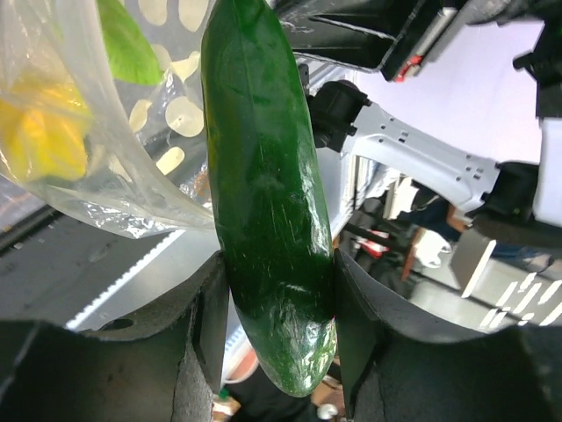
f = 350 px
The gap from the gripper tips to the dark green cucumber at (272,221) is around 1.5 inches.
